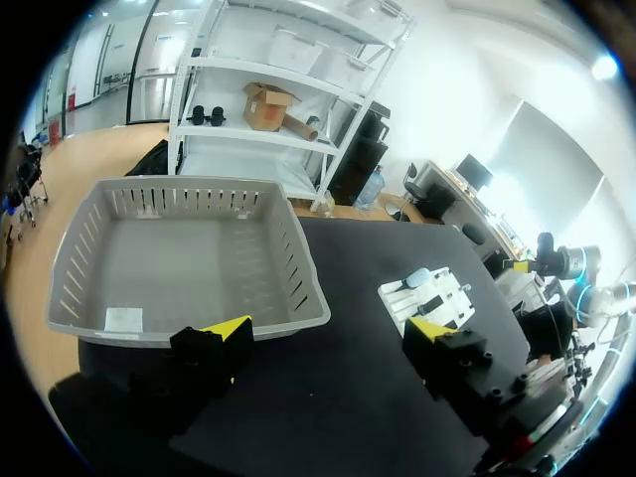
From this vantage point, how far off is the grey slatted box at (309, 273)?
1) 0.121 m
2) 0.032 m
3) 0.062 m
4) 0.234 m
4
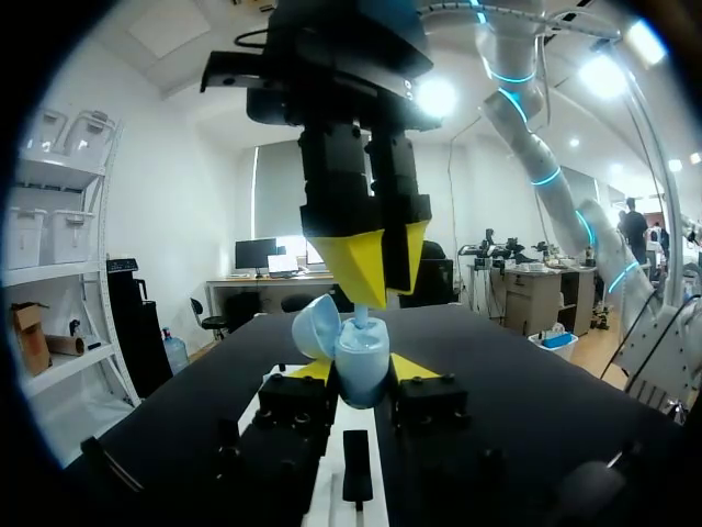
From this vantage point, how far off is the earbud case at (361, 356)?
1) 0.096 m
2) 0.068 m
1
